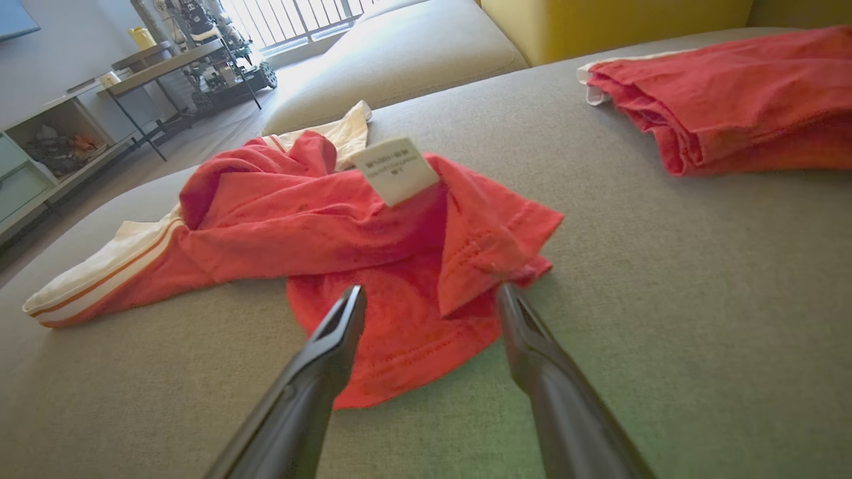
Planning a pinch grasp on the white care label @ (395, 169): how wide is it?
[a] 25 millimetres [b] 7 millimetres [c] 47 millimetres [d] 13 millimetres
[a] 25 millimetres
